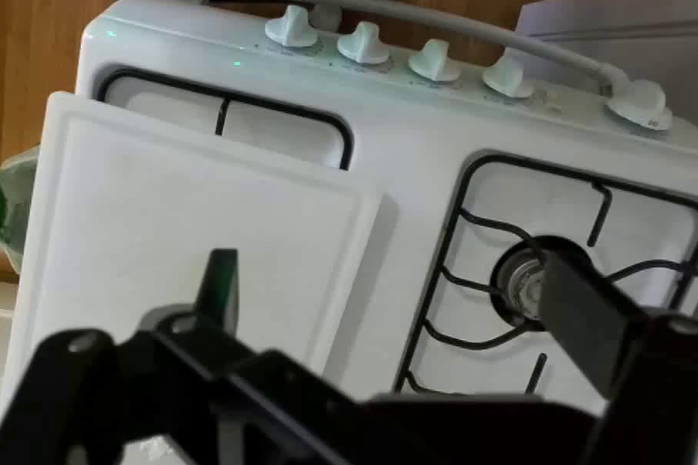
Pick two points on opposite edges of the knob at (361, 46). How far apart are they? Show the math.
Real size ~ 3.5 cm
Opposite edges: (343, 55), (378, 39)
Size in pixels = sqrt((378 - 343)**2 + (55 - 39)**2) = 38 px
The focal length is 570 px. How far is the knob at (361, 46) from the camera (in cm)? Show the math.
Depth = focal length * real size / size in pixels = 570 * 3.5 / 38 = 52.5 cm
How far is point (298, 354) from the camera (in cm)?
51.0
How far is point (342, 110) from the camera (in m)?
0.499
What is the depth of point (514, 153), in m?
0.495
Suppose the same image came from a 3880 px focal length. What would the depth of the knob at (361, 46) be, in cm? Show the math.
Depth = focal length * real size / size in pixels = 3880 * 3.5 / 38 = 357.4 cm
